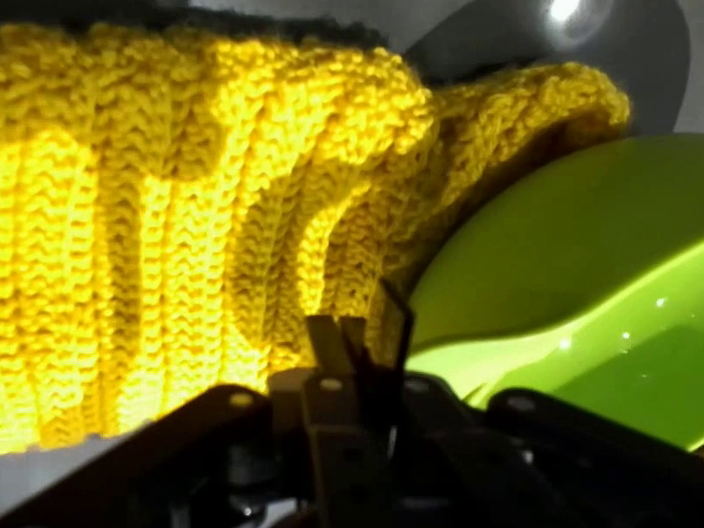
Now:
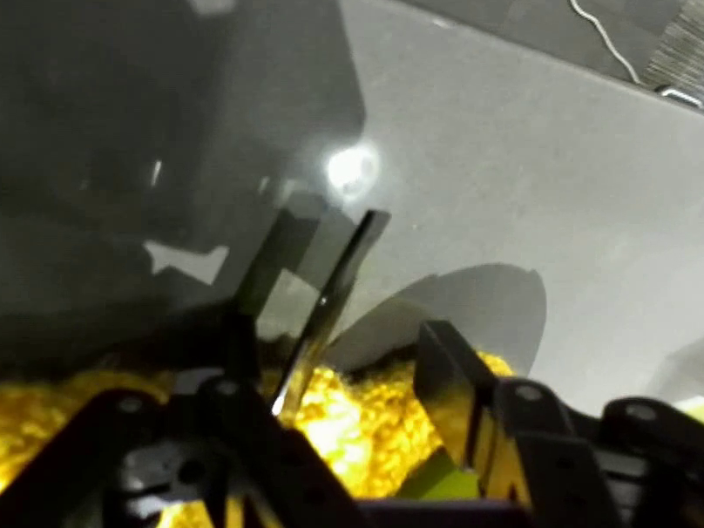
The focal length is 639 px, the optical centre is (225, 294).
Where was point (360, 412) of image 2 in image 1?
[434, 103]
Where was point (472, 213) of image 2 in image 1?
out of view
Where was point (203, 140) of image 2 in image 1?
out of view
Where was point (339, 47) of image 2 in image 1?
out of view
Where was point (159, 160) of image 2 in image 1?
out of view
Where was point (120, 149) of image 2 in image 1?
out of view
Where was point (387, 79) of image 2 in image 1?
out of view
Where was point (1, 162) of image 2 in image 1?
out of view
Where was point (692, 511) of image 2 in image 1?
on the gripper
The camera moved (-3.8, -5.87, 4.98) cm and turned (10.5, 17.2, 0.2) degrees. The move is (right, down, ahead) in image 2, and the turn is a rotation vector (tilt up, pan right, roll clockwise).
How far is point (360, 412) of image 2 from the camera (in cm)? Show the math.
In image 1: (434, 103)
Lens distortion: small
Without the rotation = (434, 103) rotated by (-10.5, -17.2, -0.2) degrees = (231, 232)
Disparity in y = 232 - 412 = -180 px
Pixels from centre = 232 - 294 = -62 px
Depth = (focal length · move down - pixels from centre · move ahead) / disparity = (639 · (-5.87) - (-62) · 4.98) / (-180) = (-3750.93 - (-308.76)) / (-180) = -3442.17 / (-180) = 19.1 cm
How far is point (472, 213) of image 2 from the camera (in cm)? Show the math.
In image 1: out of view, so can't triangulate
Depth by eye ≈ 20.2 cm
